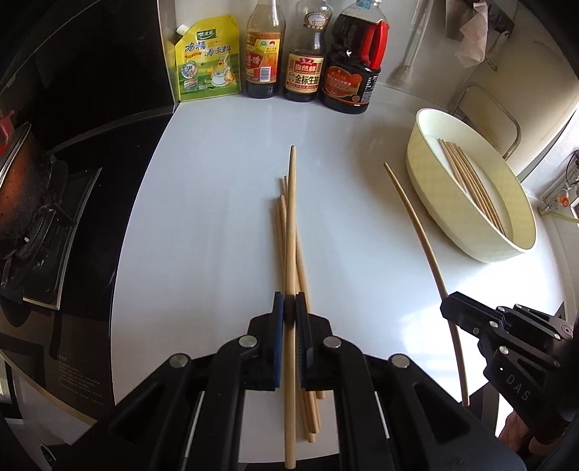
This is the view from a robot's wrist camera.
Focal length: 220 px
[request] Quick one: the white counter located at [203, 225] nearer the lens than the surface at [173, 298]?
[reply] Nope.
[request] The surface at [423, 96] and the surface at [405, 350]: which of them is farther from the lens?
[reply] surface at [423, 96]
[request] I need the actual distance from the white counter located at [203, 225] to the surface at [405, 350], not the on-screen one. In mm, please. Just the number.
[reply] 252
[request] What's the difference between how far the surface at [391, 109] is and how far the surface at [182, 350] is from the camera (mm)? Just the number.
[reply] 237
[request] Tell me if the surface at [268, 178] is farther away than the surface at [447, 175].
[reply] Yep.
